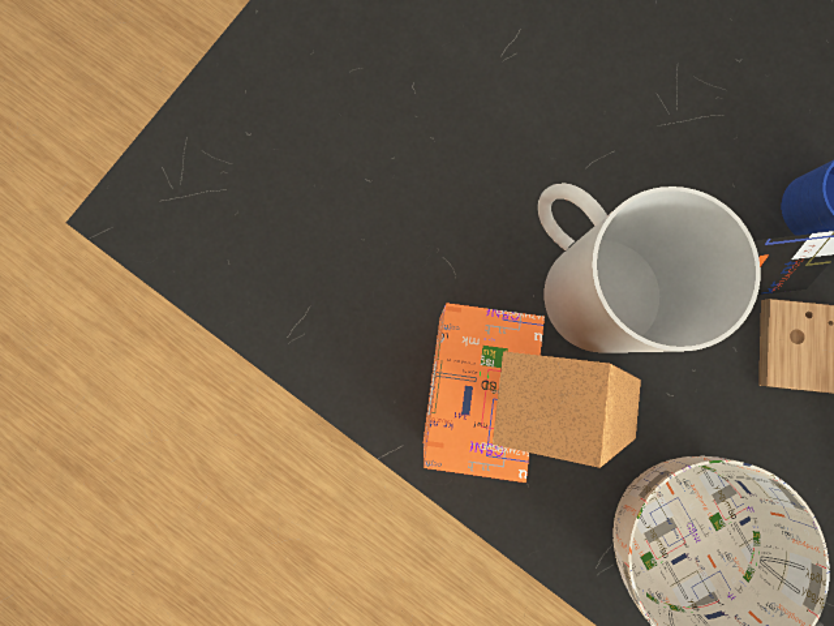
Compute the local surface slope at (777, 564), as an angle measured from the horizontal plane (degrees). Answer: 73 degrees
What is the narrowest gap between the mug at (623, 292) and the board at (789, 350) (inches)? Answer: 3 inches
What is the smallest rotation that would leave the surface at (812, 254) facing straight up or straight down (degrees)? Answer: 58 degrees
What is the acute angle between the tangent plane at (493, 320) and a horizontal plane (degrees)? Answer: 0 degrees
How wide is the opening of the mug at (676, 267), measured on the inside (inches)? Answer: 4 inches
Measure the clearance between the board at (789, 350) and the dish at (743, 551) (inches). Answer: 3 inches
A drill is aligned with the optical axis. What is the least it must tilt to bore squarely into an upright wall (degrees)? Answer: 84 degrees
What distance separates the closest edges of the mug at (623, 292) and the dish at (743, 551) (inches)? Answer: 3 inches
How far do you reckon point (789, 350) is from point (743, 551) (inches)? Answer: 6 inches
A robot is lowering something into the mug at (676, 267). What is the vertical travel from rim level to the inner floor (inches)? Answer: 4 inches
